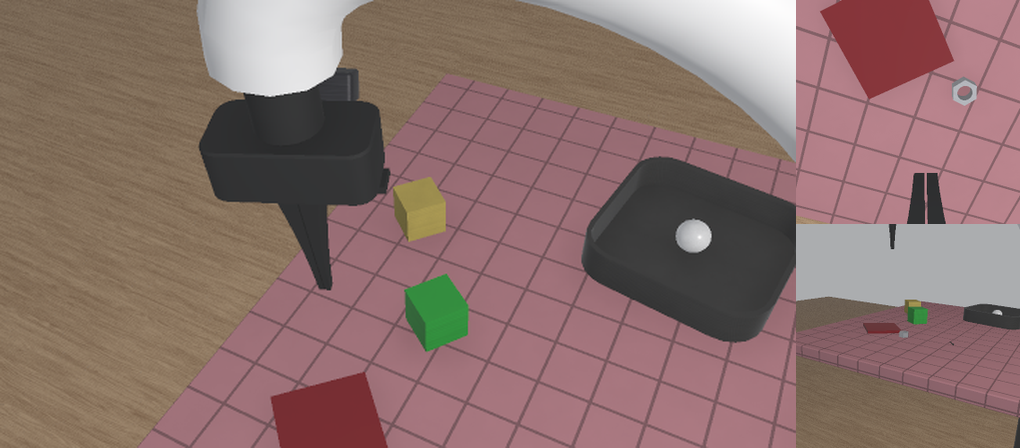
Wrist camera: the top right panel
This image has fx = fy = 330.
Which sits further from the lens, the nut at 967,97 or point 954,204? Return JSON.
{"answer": "point 954,204"}
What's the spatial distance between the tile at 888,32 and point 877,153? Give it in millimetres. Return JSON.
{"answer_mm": 148}
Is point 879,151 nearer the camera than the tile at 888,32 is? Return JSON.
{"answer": false}
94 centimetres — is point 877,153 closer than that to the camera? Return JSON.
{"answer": true}
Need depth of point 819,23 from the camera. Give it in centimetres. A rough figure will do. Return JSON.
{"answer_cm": 35}
